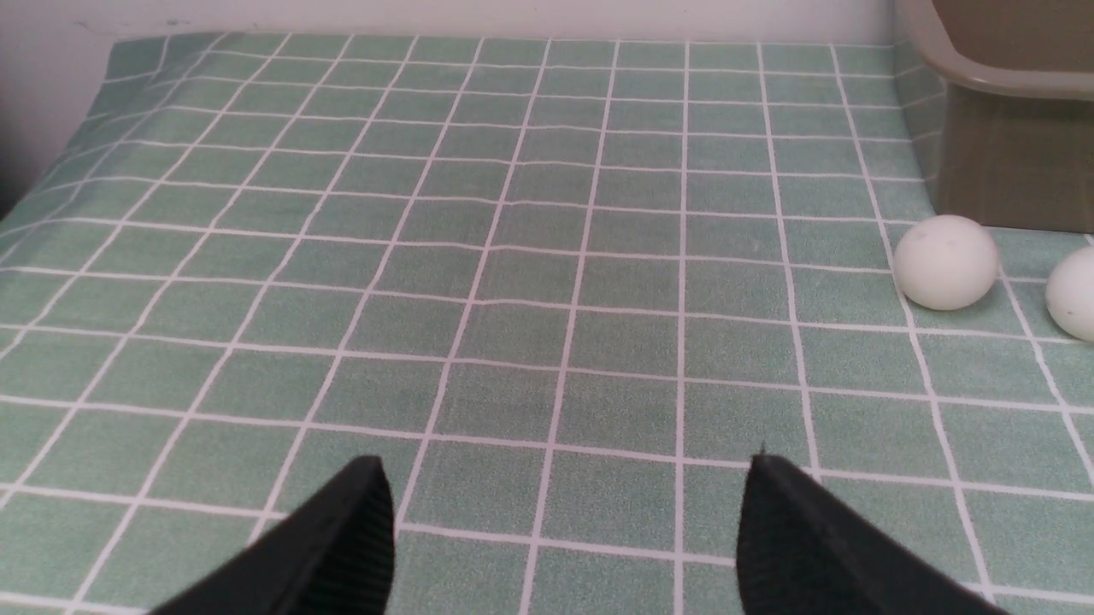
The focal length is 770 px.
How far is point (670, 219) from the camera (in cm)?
38.3
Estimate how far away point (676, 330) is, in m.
0.326
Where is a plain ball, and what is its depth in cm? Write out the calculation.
Position in the image: (947, 253)
Edges: (946, 214), (946, 310)
Size in pixels = 310 - 214 = 96 px
Actual size: about 4.0 cm
Depth = focal length * actual size / size in pixels = 770 * 4.0 / 96 = 32.1 cm
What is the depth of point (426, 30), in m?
0.549
